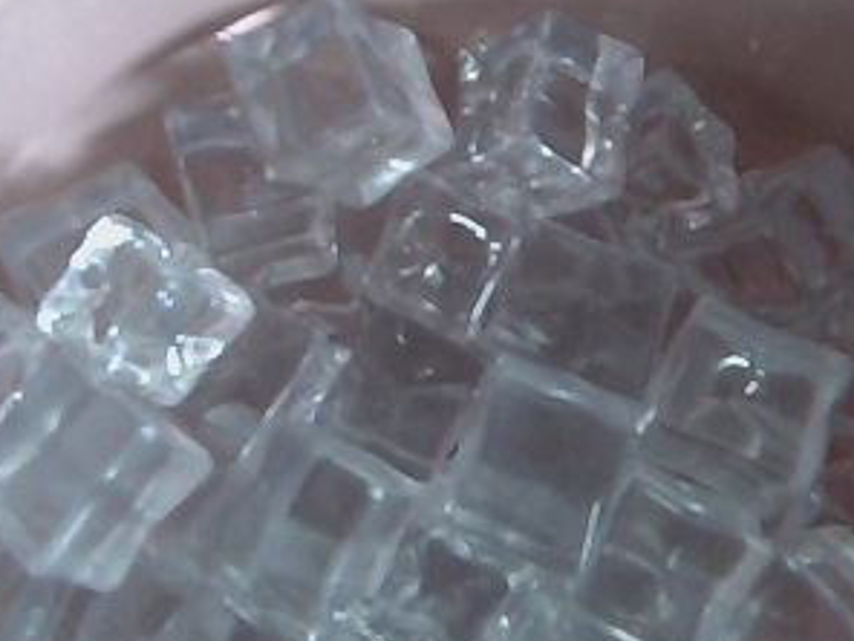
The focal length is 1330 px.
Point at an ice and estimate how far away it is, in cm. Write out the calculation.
Pixel: (333, 90)
Opposite edges: (299, 2), (378, 197)
Size in the image = √((378 − 299)² + (197 − 2)²) = 210 px
True size ≈ 2.9 cm
Distance from the camera = focal length × true size / size in the image = 1330 × 2.9 / 210 = 18.4 cm
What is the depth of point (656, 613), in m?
0.191
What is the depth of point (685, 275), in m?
0.194
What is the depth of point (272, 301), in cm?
19.0
